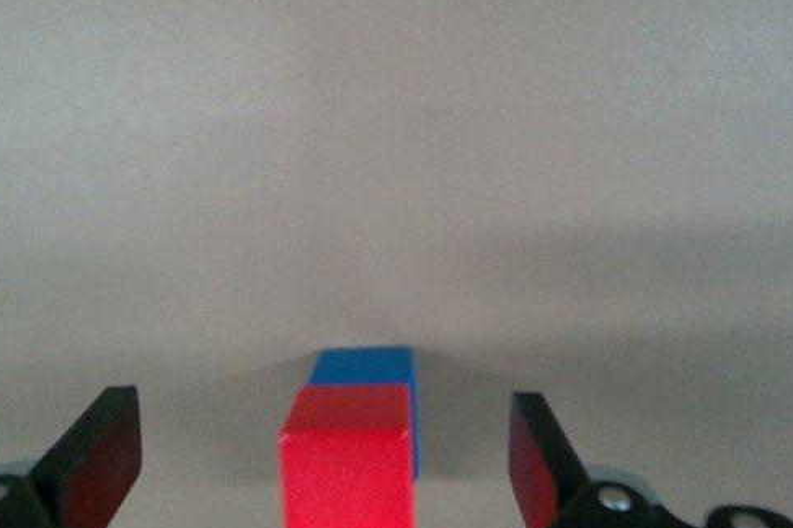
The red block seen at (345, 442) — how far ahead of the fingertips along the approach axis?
5.7cm
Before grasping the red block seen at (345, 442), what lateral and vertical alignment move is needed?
0.1cm right; 4.2cm down
